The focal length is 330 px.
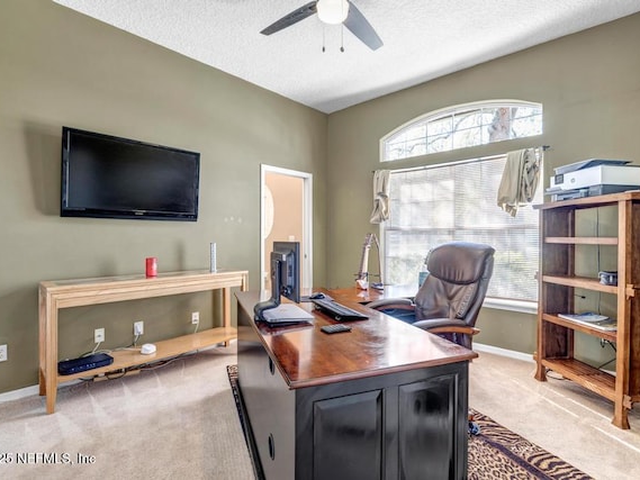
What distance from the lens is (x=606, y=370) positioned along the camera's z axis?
9.28ft

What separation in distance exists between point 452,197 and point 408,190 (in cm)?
59

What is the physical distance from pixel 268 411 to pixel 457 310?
1.50 metres

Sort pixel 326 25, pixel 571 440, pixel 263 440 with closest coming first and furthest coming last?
1. pixel 263 440
2. pixel 571 440
3. pixel 326 25

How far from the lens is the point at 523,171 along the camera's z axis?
10.3 feet

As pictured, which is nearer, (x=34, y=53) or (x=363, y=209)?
(x=34, y=53)

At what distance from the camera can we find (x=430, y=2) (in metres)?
2.60

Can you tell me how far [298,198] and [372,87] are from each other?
2185 millimetres

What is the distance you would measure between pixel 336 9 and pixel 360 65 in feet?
5.09

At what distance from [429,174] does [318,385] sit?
3.49 m

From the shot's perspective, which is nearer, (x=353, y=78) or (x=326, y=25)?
(x=326, y=25)

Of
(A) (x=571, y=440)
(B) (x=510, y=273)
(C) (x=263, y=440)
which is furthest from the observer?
(B) (x=510, y=273)

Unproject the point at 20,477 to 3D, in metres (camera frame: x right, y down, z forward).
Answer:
(-1.54, 1.22, 1.76)

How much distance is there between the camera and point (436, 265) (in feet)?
8.76

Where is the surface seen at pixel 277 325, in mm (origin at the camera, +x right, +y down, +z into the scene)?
(-212, 428, 1673)

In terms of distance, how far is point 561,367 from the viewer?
104 inches

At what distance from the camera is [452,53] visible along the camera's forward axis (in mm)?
3331

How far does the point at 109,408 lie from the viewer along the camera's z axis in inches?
95.8

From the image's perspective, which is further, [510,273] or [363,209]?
[363,209]

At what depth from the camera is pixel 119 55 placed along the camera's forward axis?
3050mm

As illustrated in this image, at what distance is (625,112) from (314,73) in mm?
2975

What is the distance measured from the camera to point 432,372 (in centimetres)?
124

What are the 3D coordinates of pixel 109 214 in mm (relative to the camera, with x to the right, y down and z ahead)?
(-1815, -224, 2932)
